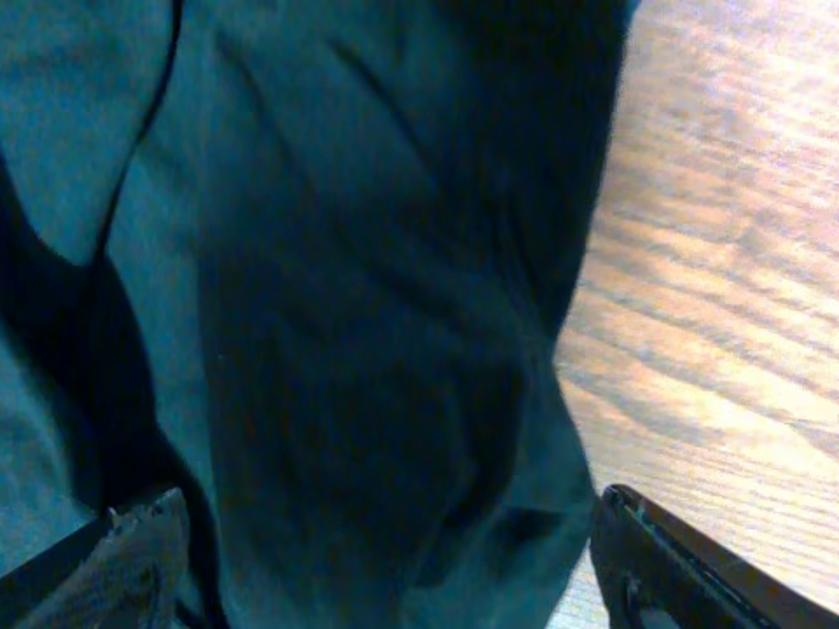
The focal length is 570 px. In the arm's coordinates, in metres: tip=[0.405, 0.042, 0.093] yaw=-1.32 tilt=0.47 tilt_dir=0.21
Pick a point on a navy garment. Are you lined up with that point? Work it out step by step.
Navy garment: at (212, 212)
Where the gripper would land: (386, 441)
Error right in the picture ~ -0.047 m
Error up in the picture ~ 0.062 m
Picture right, in the arm's axes = (cos(yaw), sin(yaw)) = (cos(-1.32), sin(-1.32)) = (0.248, -0.969)
Picture up, in the arm's axes = (-sin(yaw), cos(yaw)) = (0.969, 0.248)
Move = error right * picture right + error up * picture up = -0.047 * (0.248, -0.969) + 0.062 * (0.969, 0.248) = (0.048, 0.061) m
Goal = tip + move = (0.405, 0.042) + (0.048, 0.061) = (0.453, 0.103) m
Distance to move = sqrt(0.048**2 + 0.061**2) = 0.078 m
Lined up (within 0.02 m)? 0.078 >= 0.02, so no
